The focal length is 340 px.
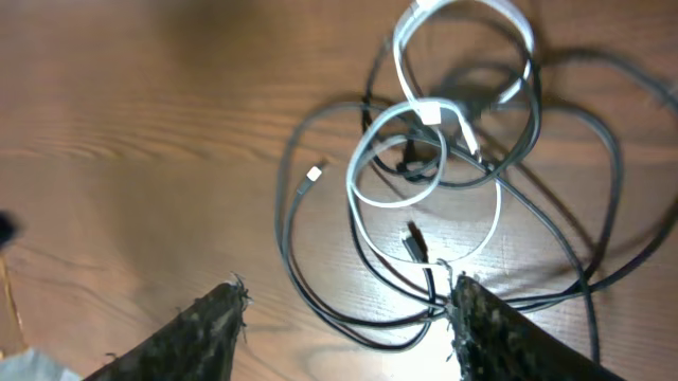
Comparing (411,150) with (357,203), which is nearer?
(411,150)

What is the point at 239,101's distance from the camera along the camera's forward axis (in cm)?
34.6

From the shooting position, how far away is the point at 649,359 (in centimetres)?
22.4

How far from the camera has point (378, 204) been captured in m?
0.293

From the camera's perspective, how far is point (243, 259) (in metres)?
0.389

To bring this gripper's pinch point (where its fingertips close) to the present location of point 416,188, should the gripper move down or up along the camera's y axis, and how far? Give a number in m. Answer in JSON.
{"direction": "up", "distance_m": 0.035}

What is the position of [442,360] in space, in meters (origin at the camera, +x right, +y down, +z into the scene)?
(0.092, 0.148, 0.295)

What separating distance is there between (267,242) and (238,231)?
41 mm

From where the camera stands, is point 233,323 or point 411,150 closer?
point 233,323

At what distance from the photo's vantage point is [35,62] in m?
0.525

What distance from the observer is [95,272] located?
56.5 cm

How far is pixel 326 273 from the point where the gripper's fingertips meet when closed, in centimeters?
24.6

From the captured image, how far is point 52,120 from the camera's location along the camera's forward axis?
53.4 centimetres

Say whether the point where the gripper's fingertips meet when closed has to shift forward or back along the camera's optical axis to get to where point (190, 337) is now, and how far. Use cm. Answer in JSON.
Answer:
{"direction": "back", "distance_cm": 2.3}

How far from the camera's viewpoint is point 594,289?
0.751 feet

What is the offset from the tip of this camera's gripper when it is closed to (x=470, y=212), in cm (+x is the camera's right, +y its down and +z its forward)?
(10.2, -1.7, 16.5)

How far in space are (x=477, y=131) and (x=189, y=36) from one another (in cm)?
30.7

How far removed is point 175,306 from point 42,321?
1.588 feet

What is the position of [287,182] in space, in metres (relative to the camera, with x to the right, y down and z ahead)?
(-0.047, -0.006, 0.337)

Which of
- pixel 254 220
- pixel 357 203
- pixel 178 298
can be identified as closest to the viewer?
pixel 357 203

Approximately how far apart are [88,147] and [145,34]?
0.702ft

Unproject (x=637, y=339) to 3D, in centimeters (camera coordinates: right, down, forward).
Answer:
(19.8, 9.9, 22.4)

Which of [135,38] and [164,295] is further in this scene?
[164,295]

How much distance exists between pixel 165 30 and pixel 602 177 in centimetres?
42.6

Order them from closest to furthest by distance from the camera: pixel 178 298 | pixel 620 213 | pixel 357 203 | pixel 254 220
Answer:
pixel 620 213 → pixel 357 203 → pixel 254 220 → pixel 178 298

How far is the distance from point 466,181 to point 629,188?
0.096 metres

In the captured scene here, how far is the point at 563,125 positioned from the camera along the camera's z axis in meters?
0.221
